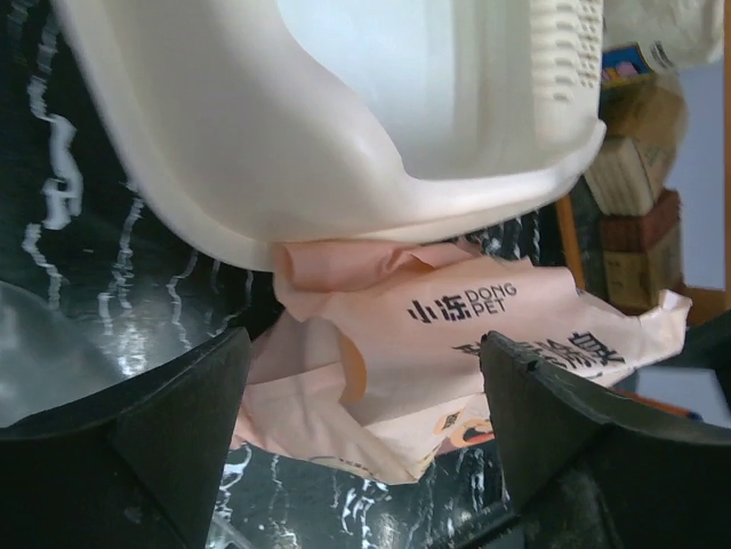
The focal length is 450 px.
Input: Is the point at (442, 415) more than 5 inches from where the picture was taken? Return a boolean.
Output: True
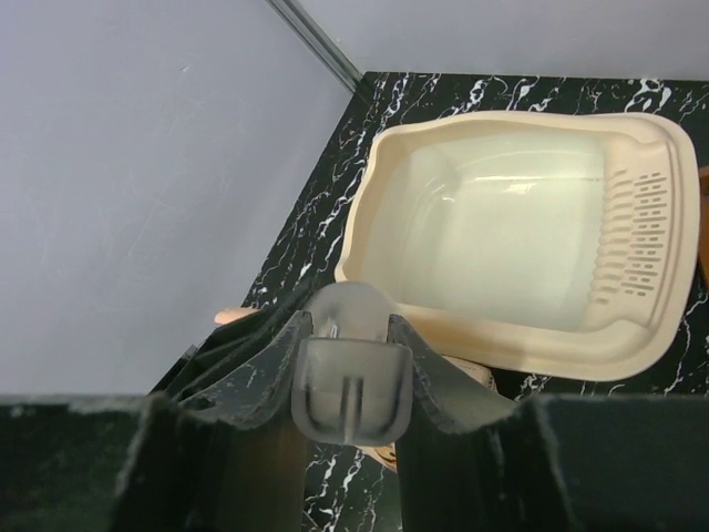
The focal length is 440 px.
Input: Is the point at (218, 156) more than 40 inches from where the picture was taken? Return a boolean.
Output: False
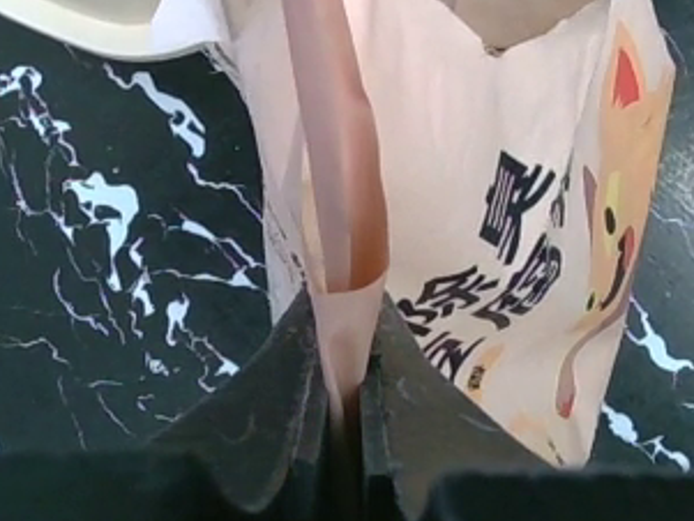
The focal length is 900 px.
Input: Is the point at (462, 109) more than 9 inches from where the picture was taken? Return a boolean.
Output: False
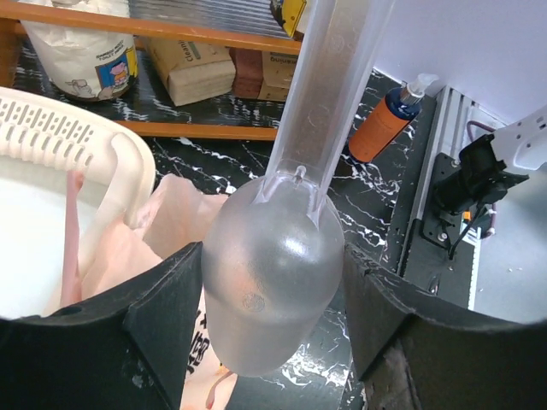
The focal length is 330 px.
Input: Is the point at (14, 227) more than 20 inches from where the picture was taken? Return a boolean.
Output: False
